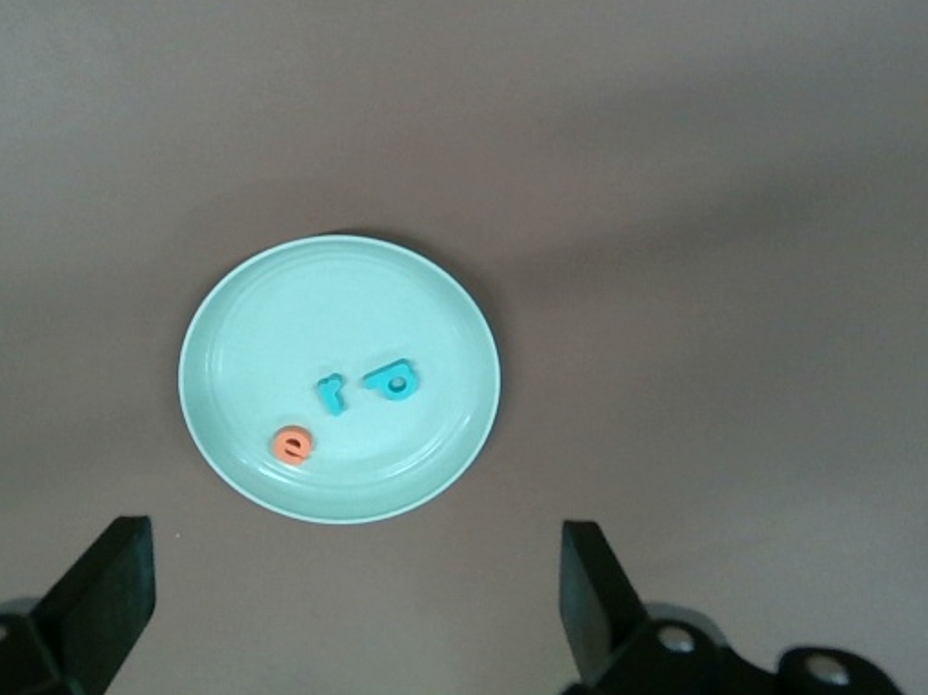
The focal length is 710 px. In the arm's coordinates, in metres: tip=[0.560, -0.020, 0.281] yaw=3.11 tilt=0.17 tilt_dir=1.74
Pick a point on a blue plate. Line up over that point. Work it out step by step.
Blue plate: pixel (339, 337)
Where the gripper would land: (371, 253)
Error right in the image ≈ -0.021 m
Error up in the image ≈ -0.057 m
Image right, in the arm's axes = (cos(yaw), sin(yaw)) = (cos(3.11), sin(3.11)) = (-1.000, 0.032)
Image up, in the arm's axes = (-sin(yaw), cos(yaw)) = (-0.032, -1.000)
Move = error right × image right + error up × image up = -0.021 × (-1.000, 0.032) + (-0.057) × (-0.032, -1.000) = (0.023, 0.056) m
Target = tip + move = (0.560, -0.020) + (0.023, 0.056) = (0.583, 0.036) m
Length of the move = √(0.023² + 0.056²) = 0.061 m
Already lined up (within 0.02 m)? 0.061 ≥ 0.02, so no
